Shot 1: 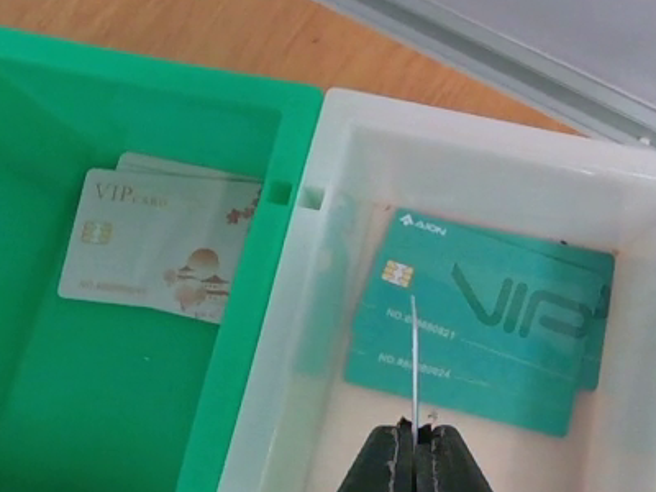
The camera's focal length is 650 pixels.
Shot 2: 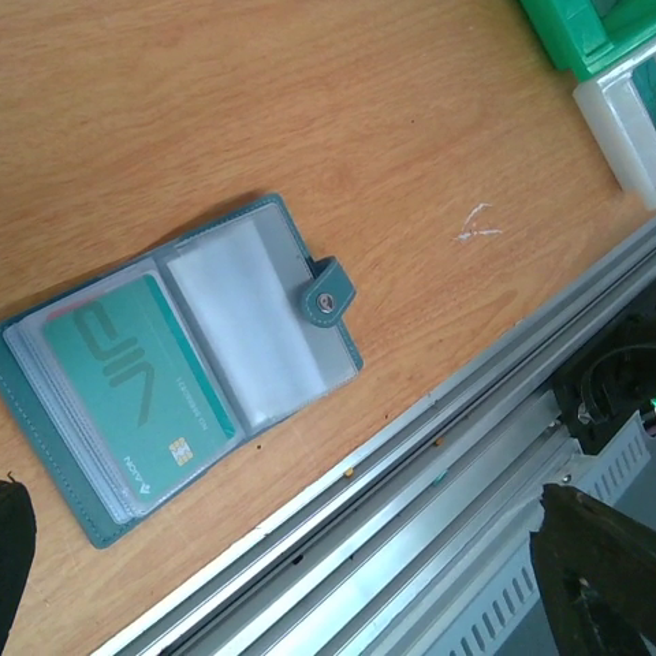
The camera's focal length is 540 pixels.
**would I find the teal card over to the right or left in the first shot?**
right

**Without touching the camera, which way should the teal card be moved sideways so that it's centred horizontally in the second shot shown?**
right

